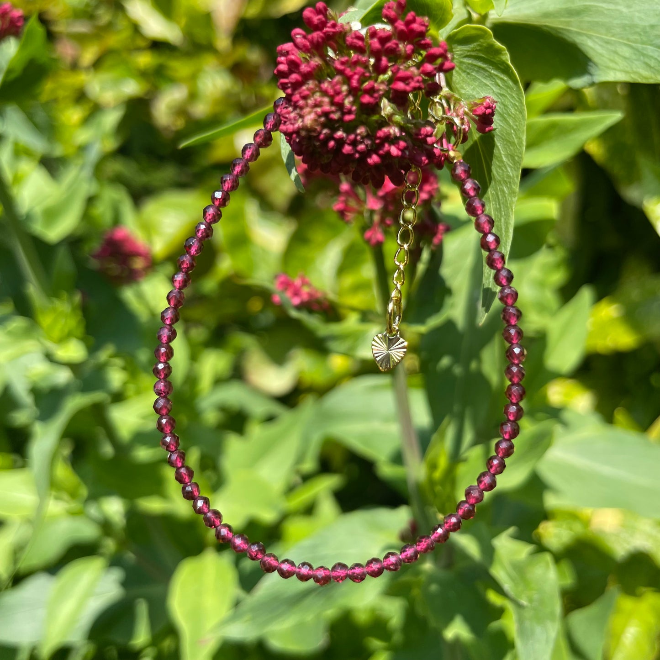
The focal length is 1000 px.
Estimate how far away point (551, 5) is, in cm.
17.9
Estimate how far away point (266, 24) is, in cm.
38.6
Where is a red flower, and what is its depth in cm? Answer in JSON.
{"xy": [123, 256], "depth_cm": 30.2}
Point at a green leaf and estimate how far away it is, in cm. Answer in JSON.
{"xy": [499, 142], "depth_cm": 17.3}
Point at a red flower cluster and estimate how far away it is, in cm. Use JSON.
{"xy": [299, 293], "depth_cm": 21.0}
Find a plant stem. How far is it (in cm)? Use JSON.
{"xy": [403, 412], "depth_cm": 21.6}
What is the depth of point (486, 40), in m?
0.171
